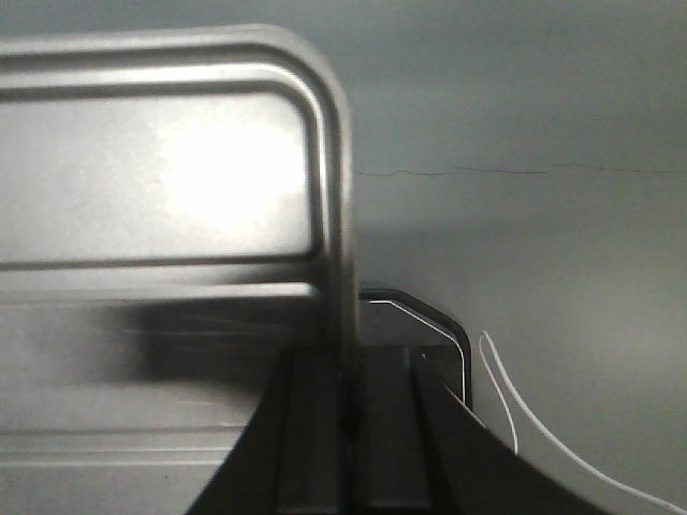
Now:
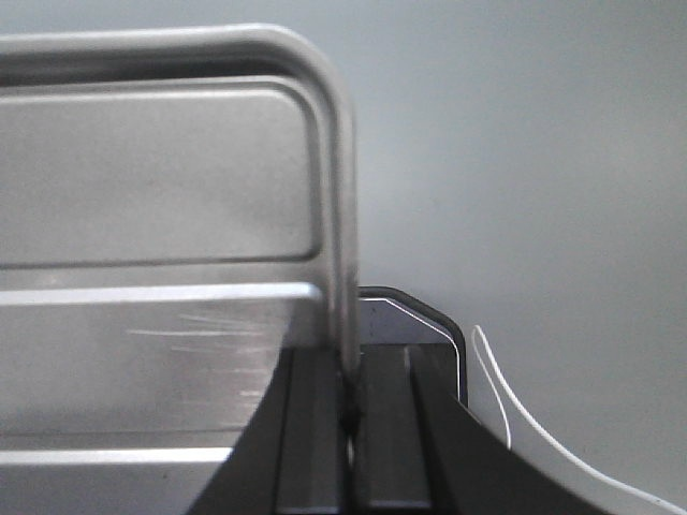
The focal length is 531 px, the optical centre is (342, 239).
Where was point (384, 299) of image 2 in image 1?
[389, 302]
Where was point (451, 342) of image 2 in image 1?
[456, 345]
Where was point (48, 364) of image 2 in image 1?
[52, 367]
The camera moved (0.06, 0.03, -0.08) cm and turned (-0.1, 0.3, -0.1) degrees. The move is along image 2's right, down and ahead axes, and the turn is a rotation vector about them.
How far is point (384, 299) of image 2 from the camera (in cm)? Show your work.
Match in image 1: (389, 302)
Lens distortion: small
With the camera's turn undone = (389, 302) rotated by (0.1, -0.3, 0.1) degrees = (386, 301)
Parallax in x = 386 − 384 = 2 px, too small to triangulate
Depth by eye ≈ 80.3 cm
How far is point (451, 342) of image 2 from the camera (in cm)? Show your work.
Match in image 1: (456, 345)
Lens distortion: small
With the camera's turn undone = (456, 345) rotated by (0.1, -0.3, 0.1) degrees = (453, 344)
Parallax in x = 453 − 451 = 2 px, too small to triangulate
Depth by eye ≈ 79.5 cm
